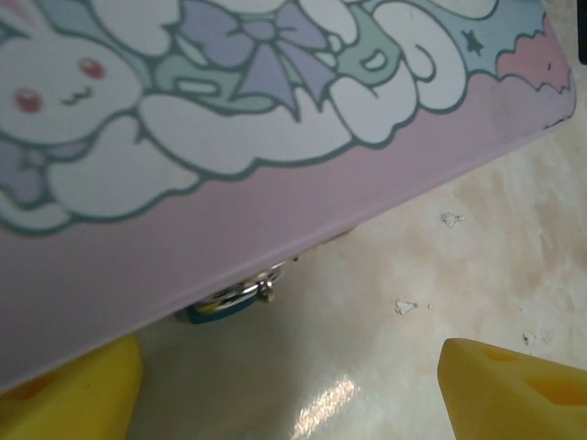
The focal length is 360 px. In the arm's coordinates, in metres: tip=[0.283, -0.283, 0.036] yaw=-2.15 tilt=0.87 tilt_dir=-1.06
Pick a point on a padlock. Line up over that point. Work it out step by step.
Padlock: at (226, 302)
Spot straight below the gripper: (255, 350)
Error right in the picture ~ -0.012 m
Error up in the picture ~ 0.014 m
Picture right, in the arm's axes = (cos(yaw), sin(yaw)) = (cos(-2.15), sin(-2.15)) = (-0.547, -0.837)
Picture up, in the arm's axes = (-sin(yaw), cos(yaw)) = (0.837, -0.547)
Move = error right * picture right + error up * picture up = -0.012 * (-0.547, -0.837) + 0.014 * (0.837, -0.547) = (0.018, 0.002) m
Target = tip + move = (0.283, -0.283) + (0.018, 0.002) = (0.301, -0.281) m
Distance to move = sqrt(0.018**2 + 0.002**2) = 0.018 m
Lined up to begin with (within 0.02 m)? 0.018 < 0.02, so yes
